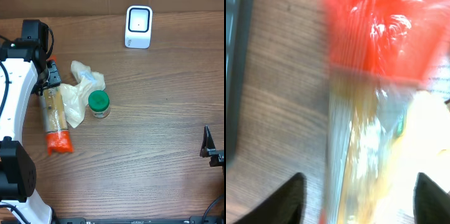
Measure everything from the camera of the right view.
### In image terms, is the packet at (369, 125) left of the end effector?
no

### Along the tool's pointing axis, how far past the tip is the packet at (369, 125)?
123 mm

